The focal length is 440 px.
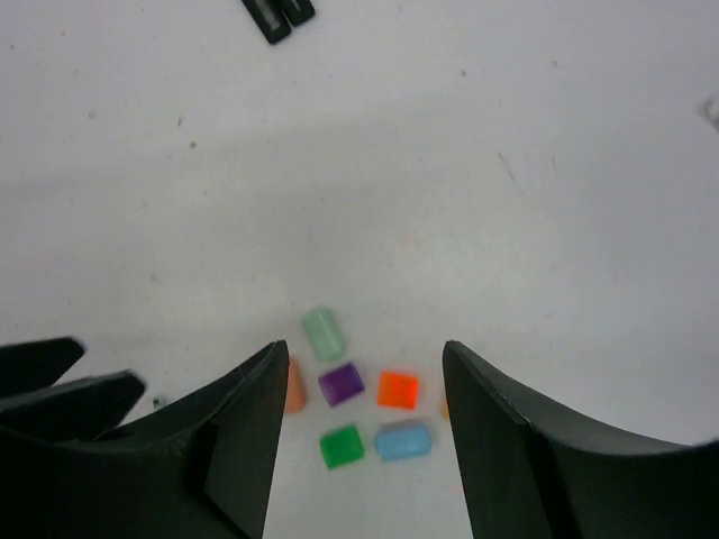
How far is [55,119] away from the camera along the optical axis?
0.42 metres

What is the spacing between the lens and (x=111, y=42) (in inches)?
16.45

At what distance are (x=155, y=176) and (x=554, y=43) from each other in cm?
36.9

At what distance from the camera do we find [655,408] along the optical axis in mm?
338

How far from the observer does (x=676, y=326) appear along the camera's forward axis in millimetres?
341

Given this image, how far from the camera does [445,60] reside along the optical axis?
0.38 m

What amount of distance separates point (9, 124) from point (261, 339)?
1.083 feet

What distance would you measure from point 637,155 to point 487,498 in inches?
13.91

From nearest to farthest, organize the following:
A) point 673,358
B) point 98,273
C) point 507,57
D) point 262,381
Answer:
point 262,381 < point 673,358 < point 507,57 < point 98,273

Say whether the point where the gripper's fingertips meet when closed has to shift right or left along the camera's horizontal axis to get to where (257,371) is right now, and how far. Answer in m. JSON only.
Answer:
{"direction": "left", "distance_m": 0.026}

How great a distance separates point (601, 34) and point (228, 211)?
0.35m

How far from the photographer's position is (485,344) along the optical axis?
0.36 meters

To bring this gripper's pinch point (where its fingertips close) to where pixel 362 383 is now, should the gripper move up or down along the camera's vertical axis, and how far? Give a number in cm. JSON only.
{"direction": "down", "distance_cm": 6.9}

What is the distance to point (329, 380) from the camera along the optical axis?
1.183 ft

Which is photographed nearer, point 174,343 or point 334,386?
point 334,386

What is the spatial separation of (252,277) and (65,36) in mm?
307

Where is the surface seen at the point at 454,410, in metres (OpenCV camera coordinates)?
(0.025, 0.038, 0.126)

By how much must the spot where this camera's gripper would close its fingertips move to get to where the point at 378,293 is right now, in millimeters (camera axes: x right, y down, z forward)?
(9, -4, 221)

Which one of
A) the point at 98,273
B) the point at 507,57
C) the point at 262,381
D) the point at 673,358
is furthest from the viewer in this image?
the point at 98,273

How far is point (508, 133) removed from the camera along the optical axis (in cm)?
36.7

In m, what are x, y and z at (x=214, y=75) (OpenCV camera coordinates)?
(-0.142, -0.184, 0.402)

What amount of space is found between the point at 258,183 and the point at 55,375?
22.2 centimetres

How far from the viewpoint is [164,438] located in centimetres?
6.9

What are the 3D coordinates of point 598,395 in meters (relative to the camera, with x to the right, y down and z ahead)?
(0.180, 0.094, 0.344)

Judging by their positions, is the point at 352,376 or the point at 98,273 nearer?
the point at 352,376

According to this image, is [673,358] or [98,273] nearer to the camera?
[673,358]

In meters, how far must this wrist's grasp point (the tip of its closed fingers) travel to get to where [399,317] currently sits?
0.22
